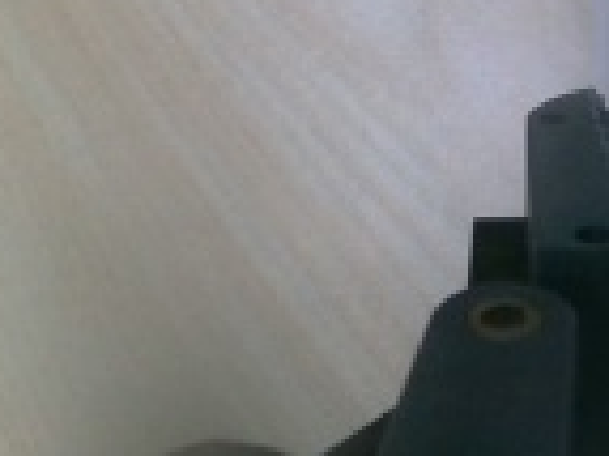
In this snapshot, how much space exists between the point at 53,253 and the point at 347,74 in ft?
0.156

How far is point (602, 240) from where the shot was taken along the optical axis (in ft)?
0.251

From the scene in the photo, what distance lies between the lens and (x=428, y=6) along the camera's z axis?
13.9 centimetres

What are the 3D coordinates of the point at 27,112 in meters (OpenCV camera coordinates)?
(-0.040, -0.018, 0.151)

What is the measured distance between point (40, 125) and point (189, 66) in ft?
0.076

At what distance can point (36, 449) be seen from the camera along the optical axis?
132mm

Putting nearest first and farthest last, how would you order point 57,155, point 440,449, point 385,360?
point 440,449 < point 385,360 < point 57,155

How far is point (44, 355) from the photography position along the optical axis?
136mm

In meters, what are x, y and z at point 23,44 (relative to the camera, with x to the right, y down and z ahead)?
(-0.042, -0.029, 0.156)

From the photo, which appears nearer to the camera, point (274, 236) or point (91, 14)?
point (274, 236)

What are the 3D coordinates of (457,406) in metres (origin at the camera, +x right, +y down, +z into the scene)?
(0.010, 0.012, 0.063)

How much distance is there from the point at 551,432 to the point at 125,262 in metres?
0.089

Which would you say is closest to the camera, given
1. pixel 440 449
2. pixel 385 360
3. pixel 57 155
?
pixel 440 449

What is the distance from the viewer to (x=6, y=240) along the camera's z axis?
144 mm

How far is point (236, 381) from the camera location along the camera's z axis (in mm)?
128

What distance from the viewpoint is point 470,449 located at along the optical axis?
2.31 inches

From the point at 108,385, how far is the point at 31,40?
0.188 ft

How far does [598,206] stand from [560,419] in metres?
0.026

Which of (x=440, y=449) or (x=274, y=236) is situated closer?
(x=440, y=449)

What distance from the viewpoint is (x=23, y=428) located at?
5.27 inches

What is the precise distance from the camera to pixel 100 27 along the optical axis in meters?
0.153
